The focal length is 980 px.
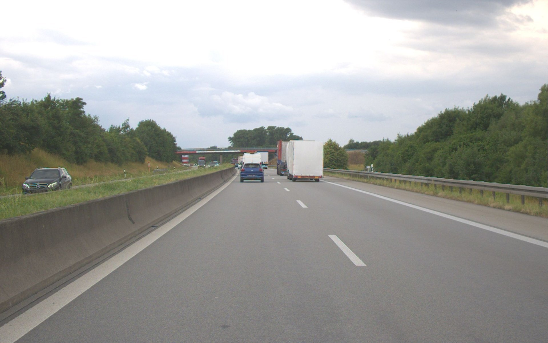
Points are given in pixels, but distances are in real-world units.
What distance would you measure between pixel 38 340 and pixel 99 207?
25.8 feet

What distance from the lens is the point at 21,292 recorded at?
10197mm

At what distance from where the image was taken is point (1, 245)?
10069 mm

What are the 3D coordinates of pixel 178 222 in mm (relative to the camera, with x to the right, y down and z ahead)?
(-2285, 1310, 23806)

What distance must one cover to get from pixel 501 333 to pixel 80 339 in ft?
12.0

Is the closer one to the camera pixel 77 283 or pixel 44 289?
pixel 44 289

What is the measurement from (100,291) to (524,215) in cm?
1816

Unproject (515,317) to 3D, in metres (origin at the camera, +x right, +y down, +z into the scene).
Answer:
(2.38, 1.45, 9.55)

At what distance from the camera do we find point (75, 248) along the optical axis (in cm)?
1363

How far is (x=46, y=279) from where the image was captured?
442 inches

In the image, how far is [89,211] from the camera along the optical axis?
15056 millimetres

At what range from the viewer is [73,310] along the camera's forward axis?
9.83 metres

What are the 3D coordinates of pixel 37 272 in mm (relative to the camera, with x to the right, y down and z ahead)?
(-2699, 1189, 11239)

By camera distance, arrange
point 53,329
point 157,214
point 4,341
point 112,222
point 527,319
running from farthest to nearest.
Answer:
point 157,214 → point 112,222 → point 527,319 → point 53,329 → point 4,341

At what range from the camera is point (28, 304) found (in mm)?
10206

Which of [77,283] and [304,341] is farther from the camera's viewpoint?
[77,283]

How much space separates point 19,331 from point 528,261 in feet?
28.4

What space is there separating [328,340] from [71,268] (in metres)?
5.39

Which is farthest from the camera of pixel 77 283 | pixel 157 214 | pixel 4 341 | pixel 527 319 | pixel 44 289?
pixel 157 214

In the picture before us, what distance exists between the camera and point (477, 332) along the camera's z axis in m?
8.65

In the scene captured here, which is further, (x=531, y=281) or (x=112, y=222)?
(x=112, y=222)

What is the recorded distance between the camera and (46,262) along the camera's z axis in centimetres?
1173

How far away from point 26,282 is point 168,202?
15549 millimetres
